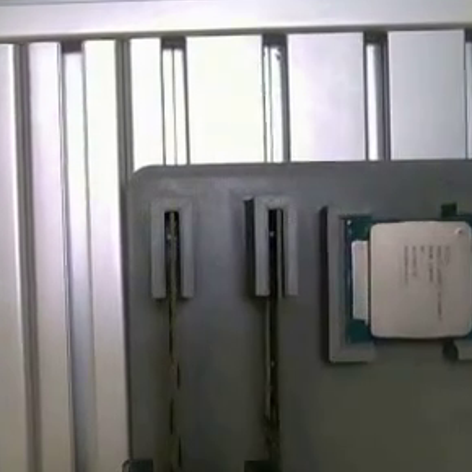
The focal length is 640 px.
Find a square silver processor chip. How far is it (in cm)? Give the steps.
Position in the image: (422, 261)
Opposite edges: (421, 222), (421, 337)
Apparent size = 337 - 222 = 115 px
True size ≈ 4.2 cm
Depth = focal length * true size / apparent size = 640 * 4.2 / 115 = 23.4 cm
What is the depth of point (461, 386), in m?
0.245
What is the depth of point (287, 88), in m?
0.252
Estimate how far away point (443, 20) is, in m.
0.251
